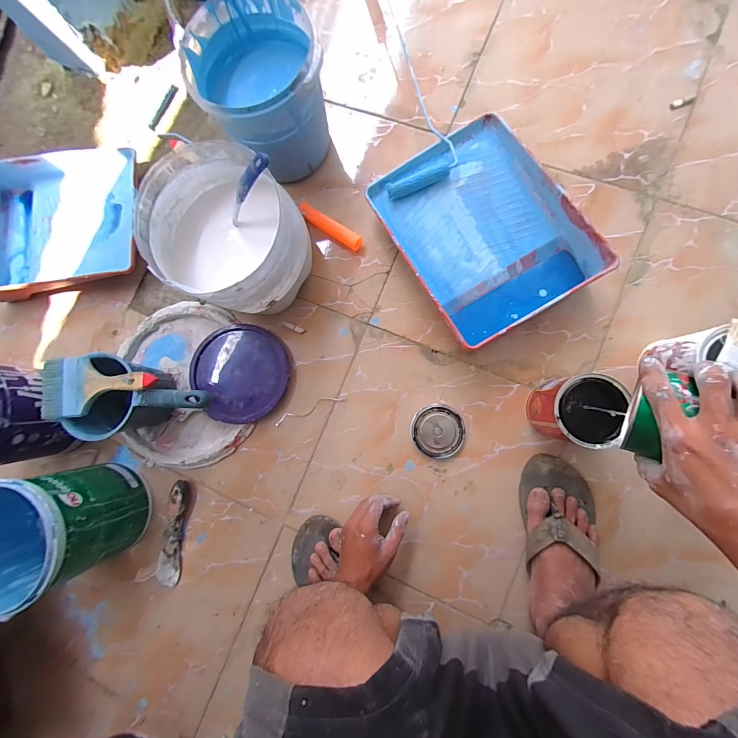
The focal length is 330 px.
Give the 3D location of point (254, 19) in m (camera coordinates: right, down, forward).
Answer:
(-0.189, -0.575, 0.550)

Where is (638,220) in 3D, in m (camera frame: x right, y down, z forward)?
(0.489, -0.269, 0.607)

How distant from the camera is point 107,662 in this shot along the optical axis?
654mm

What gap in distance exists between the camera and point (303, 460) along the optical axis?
24.91 inches

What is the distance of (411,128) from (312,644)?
0.824 metres

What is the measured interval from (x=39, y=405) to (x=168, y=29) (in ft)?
2.794

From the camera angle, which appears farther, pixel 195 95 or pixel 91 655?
pixel 91 655

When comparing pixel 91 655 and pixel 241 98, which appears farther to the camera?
pixel 91 655

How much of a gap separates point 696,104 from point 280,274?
818 millimetres

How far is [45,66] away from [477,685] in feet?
4.700

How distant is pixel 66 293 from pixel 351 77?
0.770m

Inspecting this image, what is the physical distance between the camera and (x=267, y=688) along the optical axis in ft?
0.631

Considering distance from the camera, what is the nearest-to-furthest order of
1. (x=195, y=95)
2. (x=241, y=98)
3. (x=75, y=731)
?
1. (x=195, y=95)
2. (x=241, y=98)
3. (x=75, y=731)

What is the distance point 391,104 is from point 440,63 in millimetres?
129

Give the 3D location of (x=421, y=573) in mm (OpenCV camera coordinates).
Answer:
(92, 361, 590)

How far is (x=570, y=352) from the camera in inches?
23.41

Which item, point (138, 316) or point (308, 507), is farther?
point (138, 316)

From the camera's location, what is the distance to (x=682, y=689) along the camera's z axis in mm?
166

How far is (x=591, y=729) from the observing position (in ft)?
0.628

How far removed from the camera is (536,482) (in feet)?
1.870

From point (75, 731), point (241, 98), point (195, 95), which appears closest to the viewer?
point (195, 95)

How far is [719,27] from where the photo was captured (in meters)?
0.629

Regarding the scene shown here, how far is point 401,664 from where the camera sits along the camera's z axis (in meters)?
0.194
